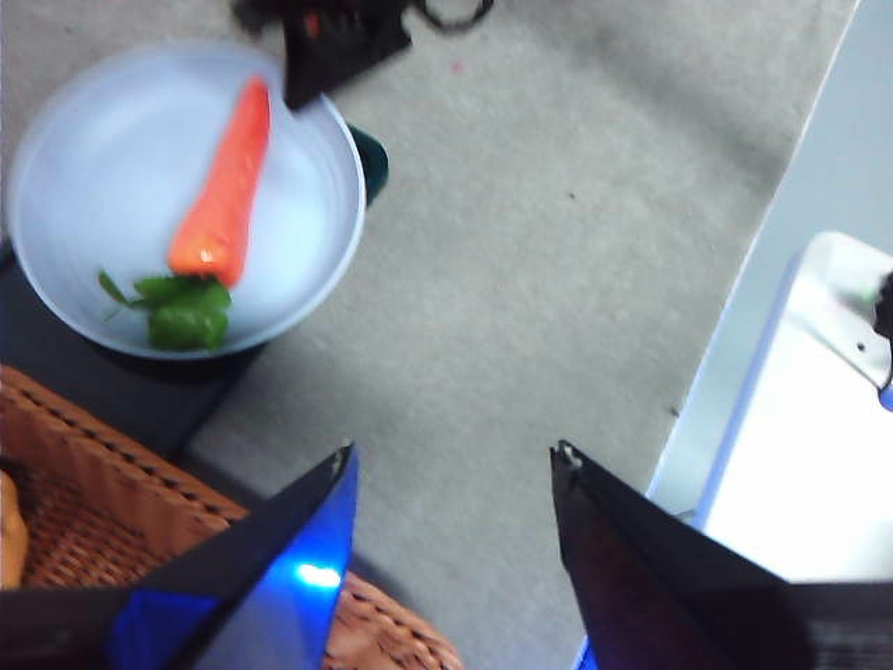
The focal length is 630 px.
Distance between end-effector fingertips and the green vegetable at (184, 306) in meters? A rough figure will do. Roughly 0.28 meters.
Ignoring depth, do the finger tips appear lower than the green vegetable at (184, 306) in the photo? Yes.
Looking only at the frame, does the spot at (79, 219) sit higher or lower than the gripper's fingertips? Higher.
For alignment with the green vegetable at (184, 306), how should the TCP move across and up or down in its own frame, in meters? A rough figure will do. 0.16 meters to the left, 0.04 meters down.
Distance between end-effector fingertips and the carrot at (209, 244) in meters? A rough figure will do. Roughly 0.27 meters.
